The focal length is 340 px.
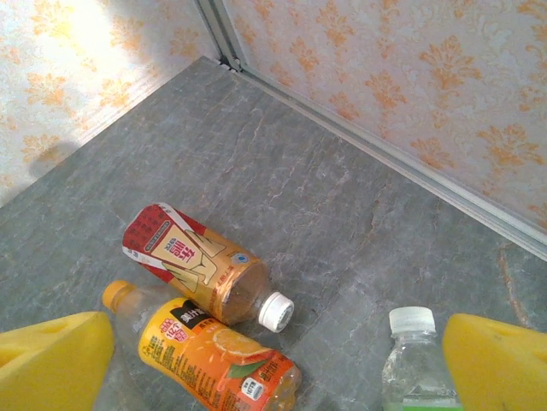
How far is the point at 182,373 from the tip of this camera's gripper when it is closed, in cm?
20.4

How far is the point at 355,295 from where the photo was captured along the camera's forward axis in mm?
307

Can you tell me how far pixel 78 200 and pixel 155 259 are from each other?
250 millimetres

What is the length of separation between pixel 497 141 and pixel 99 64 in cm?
53.6

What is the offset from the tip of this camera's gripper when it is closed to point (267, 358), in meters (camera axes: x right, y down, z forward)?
(-0.007, 0.081, 0.155)

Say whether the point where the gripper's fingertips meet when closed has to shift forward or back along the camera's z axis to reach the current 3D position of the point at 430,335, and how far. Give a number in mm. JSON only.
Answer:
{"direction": "forward", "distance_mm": 151}

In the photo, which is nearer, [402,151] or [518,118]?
[518,118]

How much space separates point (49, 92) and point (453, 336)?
58.0 centimetres

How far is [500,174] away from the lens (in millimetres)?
334

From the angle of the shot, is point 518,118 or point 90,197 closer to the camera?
point 518,118

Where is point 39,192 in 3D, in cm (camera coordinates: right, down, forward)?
(-36.9, -1.6, 51.5)

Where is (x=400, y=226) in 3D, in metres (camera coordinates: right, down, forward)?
(0.122, 0.023, 0.330)

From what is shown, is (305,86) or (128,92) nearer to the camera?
(305,86)

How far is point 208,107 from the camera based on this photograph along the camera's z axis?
51.2 cm

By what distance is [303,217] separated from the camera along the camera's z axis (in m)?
0.365

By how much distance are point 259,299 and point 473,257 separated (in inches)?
7.64

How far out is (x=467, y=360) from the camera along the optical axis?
8.3 centimetres

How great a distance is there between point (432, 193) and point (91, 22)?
0.503m

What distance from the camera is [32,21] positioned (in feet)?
1.406

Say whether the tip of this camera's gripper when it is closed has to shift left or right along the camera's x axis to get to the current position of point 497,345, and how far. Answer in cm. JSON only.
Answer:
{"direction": "right", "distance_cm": 4.8}

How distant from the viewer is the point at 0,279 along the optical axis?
43.9 centimetres

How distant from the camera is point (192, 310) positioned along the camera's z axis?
0.953ft

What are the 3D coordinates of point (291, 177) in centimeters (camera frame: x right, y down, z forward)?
(1.7, -3.0, 39.9)

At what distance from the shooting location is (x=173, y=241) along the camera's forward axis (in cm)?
31.2

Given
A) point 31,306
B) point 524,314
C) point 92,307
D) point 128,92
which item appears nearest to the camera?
point 524,314

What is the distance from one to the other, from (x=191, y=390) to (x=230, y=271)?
9.4 centimetres

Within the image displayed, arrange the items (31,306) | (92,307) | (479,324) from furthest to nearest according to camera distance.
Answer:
(31,306) > (92,307) > (479,324)
